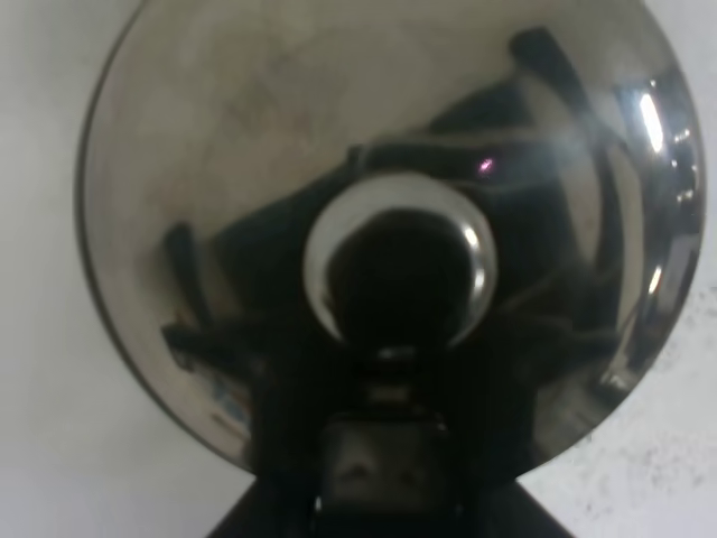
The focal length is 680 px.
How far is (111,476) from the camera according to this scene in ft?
0.70

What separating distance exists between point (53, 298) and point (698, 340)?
0.18 m

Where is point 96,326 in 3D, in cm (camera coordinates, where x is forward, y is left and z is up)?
(19.8, 7.7, -1.5)

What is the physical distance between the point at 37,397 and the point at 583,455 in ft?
0.54

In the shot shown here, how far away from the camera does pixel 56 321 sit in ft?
0.65

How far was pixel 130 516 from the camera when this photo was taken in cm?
21.8

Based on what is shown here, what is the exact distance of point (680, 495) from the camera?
20.5 centimetres

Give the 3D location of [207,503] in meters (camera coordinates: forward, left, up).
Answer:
(0.215, 0.049, -0.072)

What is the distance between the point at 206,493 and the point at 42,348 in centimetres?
6.6

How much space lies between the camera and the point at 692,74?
16.7 cm

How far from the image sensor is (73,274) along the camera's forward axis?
193mm

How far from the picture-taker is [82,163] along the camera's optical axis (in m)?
0.18

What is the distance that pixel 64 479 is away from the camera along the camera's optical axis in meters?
0.21

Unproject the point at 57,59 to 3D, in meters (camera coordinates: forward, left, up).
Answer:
(0.176, 0.078, 0.055)

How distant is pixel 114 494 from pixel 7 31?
138 millimetres

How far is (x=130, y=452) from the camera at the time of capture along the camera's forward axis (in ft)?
0.69

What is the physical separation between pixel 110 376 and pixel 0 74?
88mm
